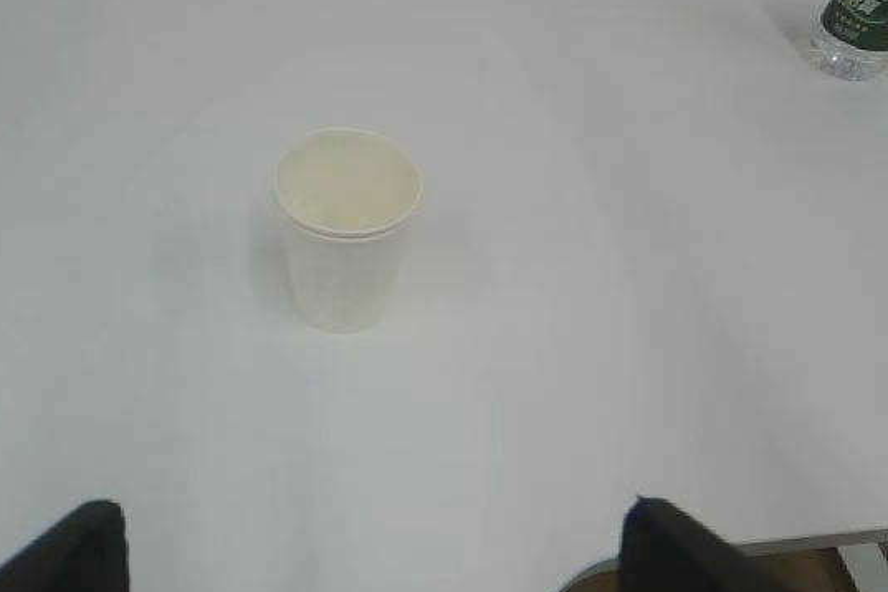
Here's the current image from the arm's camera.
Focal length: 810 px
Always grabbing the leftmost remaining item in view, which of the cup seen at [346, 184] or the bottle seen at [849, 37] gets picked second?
the bottle
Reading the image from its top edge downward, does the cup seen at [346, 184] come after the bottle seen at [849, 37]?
yes
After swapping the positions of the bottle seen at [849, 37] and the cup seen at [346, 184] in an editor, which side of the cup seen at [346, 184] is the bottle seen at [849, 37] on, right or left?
left
